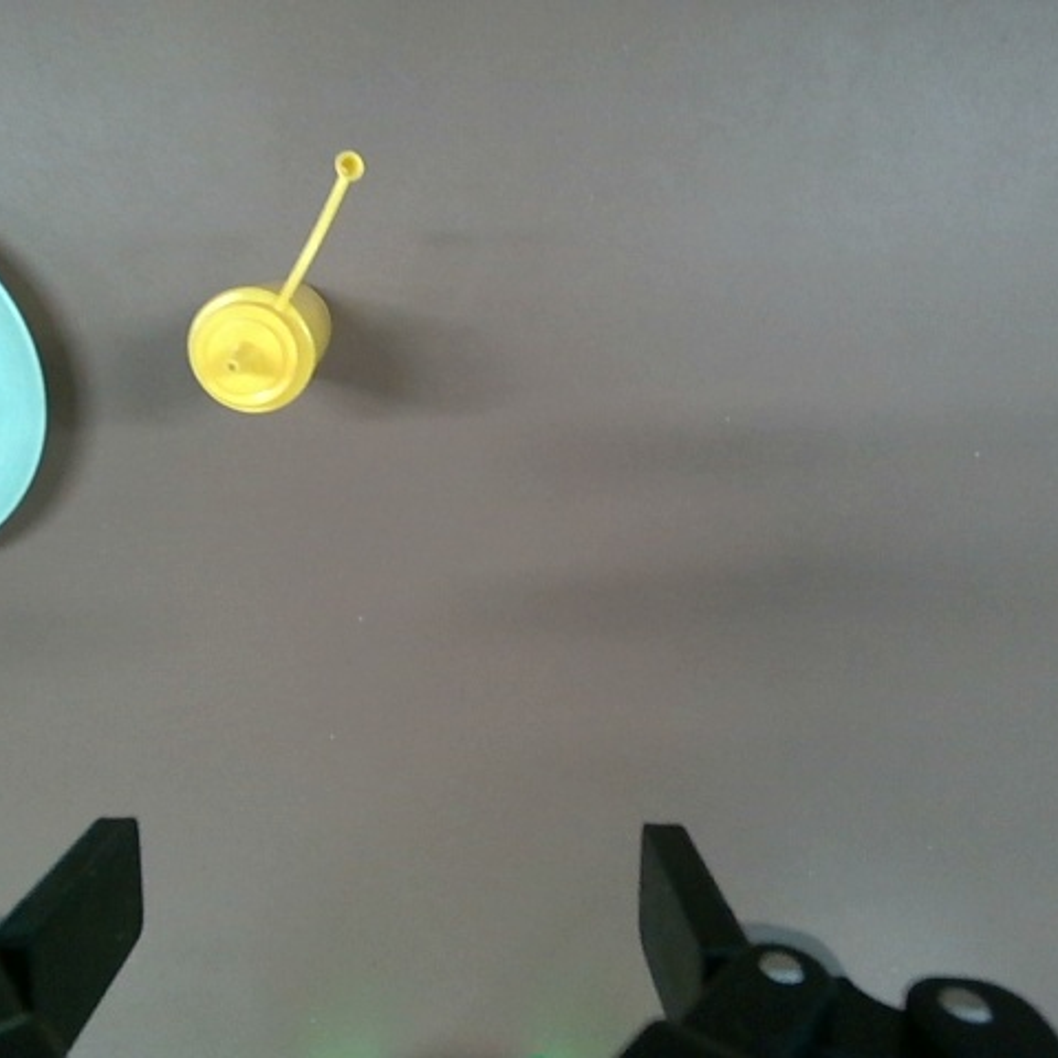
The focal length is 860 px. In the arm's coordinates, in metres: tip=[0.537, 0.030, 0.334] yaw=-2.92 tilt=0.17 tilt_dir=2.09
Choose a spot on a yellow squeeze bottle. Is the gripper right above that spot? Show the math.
Yellow squeeze bottle: pixel (256, 336)
Going straight down, the gripper lands at: (399, 478)
Gap right in the picture ≈ -0.051 m
Gap up in the picture ≈ 0.087 m
Picture right, in the arm's axes = (cos(yaw), sin(yaw)) = (cos(-2.92), sin(-2.92)) = (-0.976, -0.220)
Picture up, in the arm's axes = (-sin(yaw), cos(yaw)) = (0.220, -0.976)
Move = gap right * picture right + gap up * picture up = -0.051 * (-0.976, -0.220) + 0.087 * (0.220, -0.976) = (0.069, -0.074) m
Target = tip + move = (0.537, 0.030) + (0.069, -0.074) = (0.606, -0.044) m
Length of the move = sqrt(0.069^2 + (-0.074)^2) = 0.101 m
Lined up (within 0.02 m)? 0.101 >= 0.02, so no
